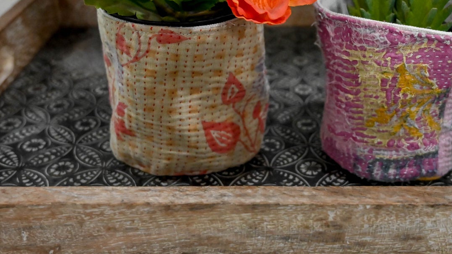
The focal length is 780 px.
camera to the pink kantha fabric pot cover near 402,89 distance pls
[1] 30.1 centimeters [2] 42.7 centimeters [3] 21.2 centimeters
2
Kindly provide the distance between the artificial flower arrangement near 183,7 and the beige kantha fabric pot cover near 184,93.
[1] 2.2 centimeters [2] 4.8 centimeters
2
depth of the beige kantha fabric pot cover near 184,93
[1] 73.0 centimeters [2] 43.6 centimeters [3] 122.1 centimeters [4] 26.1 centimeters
2
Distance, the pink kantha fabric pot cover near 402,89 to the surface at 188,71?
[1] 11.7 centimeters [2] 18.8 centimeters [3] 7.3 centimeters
1
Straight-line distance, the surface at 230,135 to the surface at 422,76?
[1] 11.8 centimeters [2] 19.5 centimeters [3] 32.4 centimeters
1
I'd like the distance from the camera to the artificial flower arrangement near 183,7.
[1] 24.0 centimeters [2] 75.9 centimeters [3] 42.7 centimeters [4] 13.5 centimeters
3
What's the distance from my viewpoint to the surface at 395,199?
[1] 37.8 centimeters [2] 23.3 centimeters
1
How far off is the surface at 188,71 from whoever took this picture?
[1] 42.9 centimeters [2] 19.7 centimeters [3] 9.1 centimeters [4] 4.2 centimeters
1
